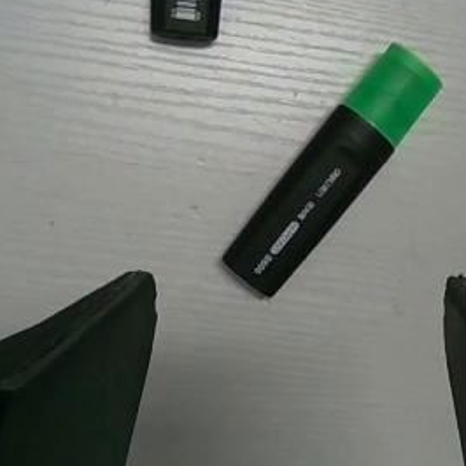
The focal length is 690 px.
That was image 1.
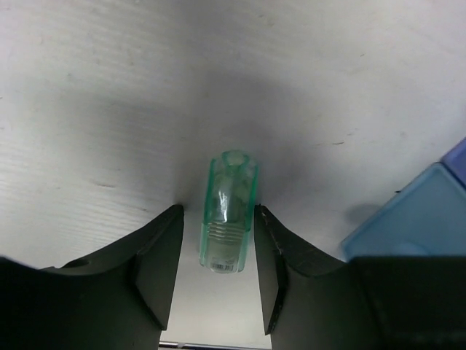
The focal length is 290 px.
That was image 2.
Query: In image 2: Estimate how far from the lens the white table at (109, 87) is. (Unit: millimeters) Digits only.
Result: 103
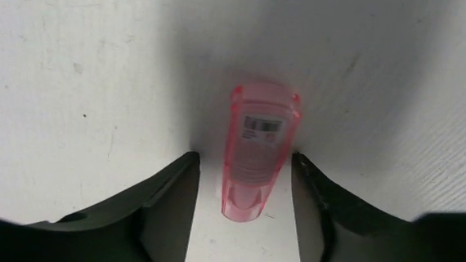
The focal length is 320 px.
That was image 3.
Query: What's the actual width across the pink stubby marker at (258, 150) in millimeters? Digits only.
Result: 27
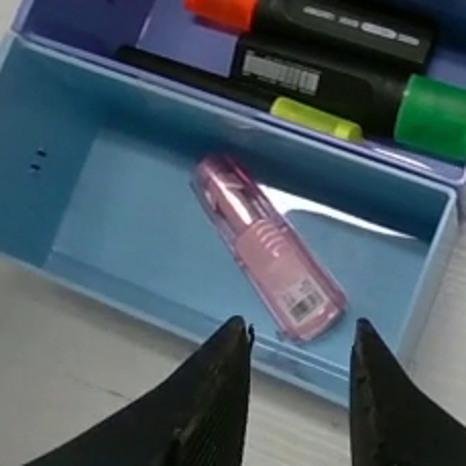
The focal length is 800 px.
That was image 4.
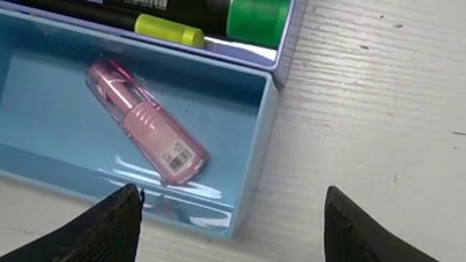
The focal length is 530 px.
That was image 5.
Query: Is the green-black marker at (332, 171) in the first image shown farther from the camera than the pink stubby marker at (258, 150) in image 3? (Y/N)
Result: Y
